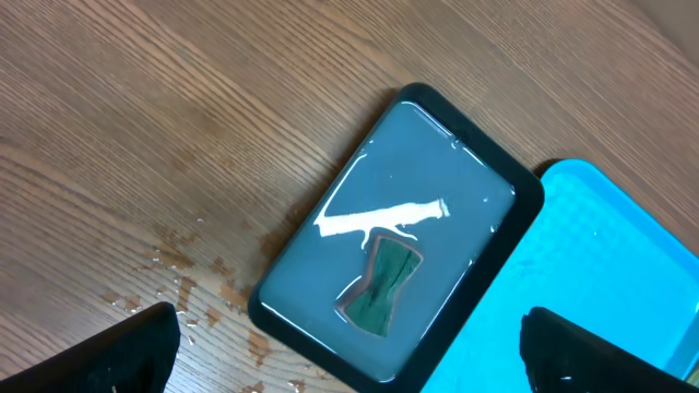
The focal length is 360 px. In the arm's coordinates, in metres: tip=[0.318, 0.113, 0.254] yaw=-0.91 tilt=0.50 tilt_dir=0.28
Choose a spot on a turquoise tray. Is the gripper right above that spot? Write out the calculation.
Turquoise tray: at (597, 266)
Spot straight below the gripper: (297, 233)
Error right in the picture ≈ 0.349 m
Error up in the picture ≈ -0.045 m
Picture right, in the arm's axes = (cos(yaw), sin(yaw)) = (cos(-0.91), sin(-0.91)) = (0.614, -0.790)
Picture up, in the arm's axes = (-sin(yaw), cos(yaw)) = (0.790, 0.614)
Move = error right × picture right + error up × picture up = 0.349 × (0.614, -0.790) + (-0.045) × (0.790, 0.614) = (0.179, -0.303) m
New position = tip + move = (0.318, 0.113) + (0.179, -0.303) = (0.497, -0.190) m
Length of the move = √(0.179² + (-0.303)²) = 0.352 m
Lined up (within 0.02 m)? 0.352 ≥ 0.02, so no
